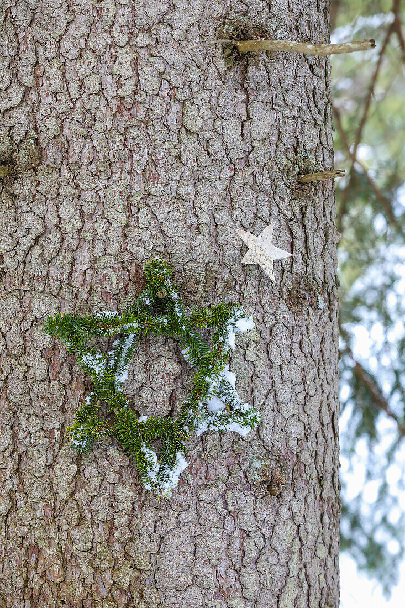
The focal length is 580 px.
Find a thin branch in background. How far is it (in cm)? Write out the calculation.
Position in the image: (362, 125)
Endpoints: (338, 229), (392, 24)
Size in pixels = sqrt((392 - 338)^2 + (229 - 24)^2) = 212 px
Real size: about 44.4 cm
Distance = focal length * real size / size in pixels = 580 * 44.4 / 212 = 121.5 cm
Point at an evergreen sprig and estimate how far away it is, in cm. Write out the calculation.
Position in the image: (114, 368)
Endpoints: (149, 262), (165, 496)
Size in pixels = sqrt((165 - 149)^2 + (496 - 262)^2) = 235 px
Real size: about 27.7 cm
Distance = focal length * real size / size in pixels = 580 * 27.7 / 235 = 68.4 cm
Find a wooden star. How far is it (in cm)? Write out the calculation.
Position in the image: (262, 250)
Endpoints: (235, 229), (275, 281)
Size in pixels = sqrt((275 - 235)^2 + (281 - 229)^2) = 66 px
Real size: about 8.3 cm
Distance = focal length * real size / size in pixels = 580 * 8.3 / 66 = 72.9 cm
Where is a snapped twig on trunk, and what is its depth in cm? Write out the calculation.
Position in the image: (294, 46)
Endpoints: (189, 46), (374, 46)
Size in pixels = 374 - 189 = 185 px
Real size: about 20.3 cm
Distance = focal length * real size / size in pixels = 580 * 20.3 / 185 = 63.6 cm
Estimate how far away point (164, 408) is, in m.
0.70
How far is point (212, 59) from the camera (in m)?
0.71
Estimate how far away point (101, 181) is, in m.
0.71
